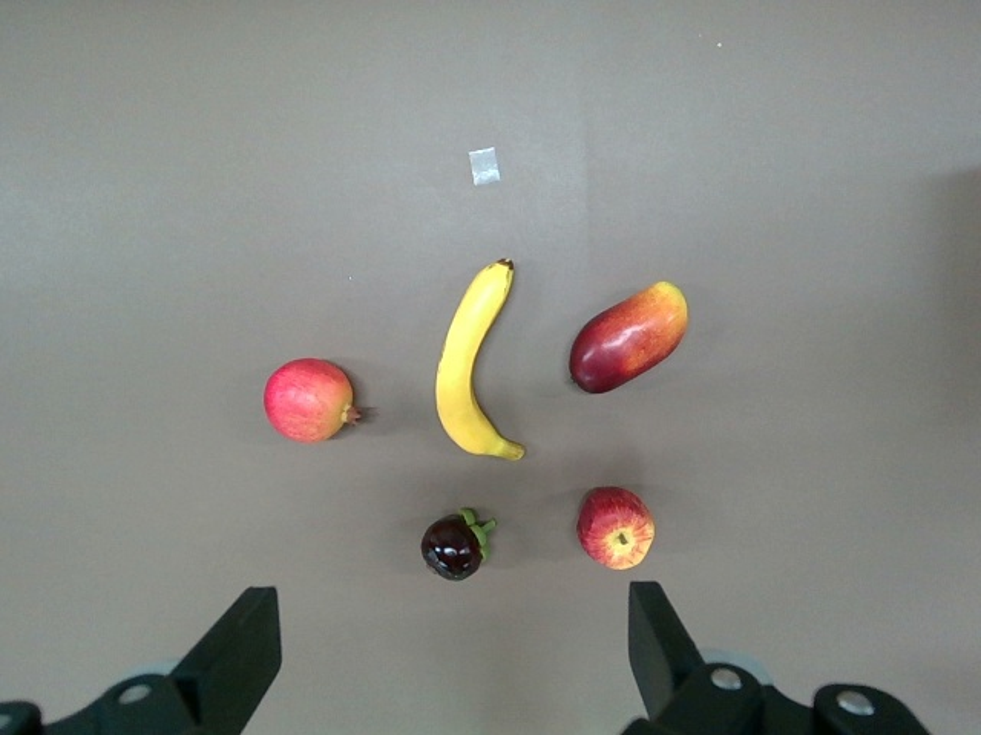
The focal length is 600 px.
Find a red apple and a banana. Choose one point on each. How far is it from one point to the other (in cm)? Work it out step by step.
Red apple: at (615, 527), depth ≈ 53.4 cm
Banana: at (465, 421), depth ≈ 55.0 cm
Offset across the image ≈ 16.5 cm
Depth offset = 55.0 - 53.4 = 1.6 cm
Straight-line distance = √(offset across the image² + depth offset²) = √(16.5² + 1.6²) = 16.6 cm
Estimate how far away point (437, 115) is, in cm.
53.1
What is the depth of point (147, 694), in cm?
10.3
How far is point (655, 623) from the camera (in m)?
0.126
